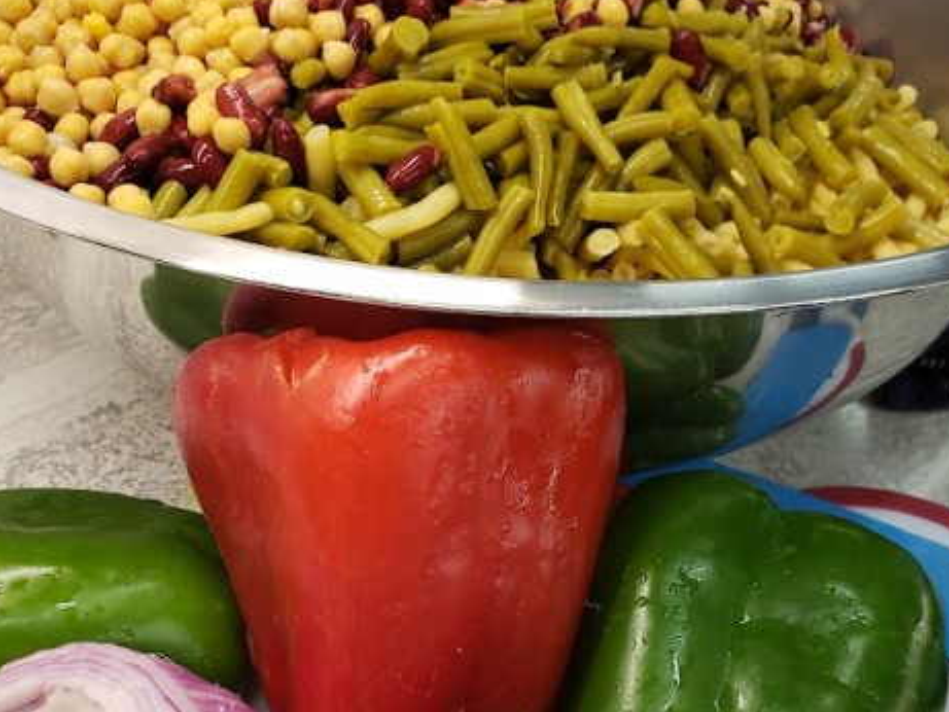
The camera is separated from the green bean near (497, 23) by 0.542 metres.
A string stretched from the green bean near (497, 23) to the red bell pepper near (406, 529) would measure 0.183 metres.
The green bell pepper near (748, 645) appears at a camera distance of 0.450 metres.
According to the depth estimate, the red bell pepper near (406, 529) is 0.425 metres from the camera.
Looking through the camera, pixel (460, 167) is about 0.501 metres away.
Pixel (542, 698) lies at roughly 0.454 metres from the camera.
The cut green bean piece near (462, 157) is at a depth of 0.501 metres.
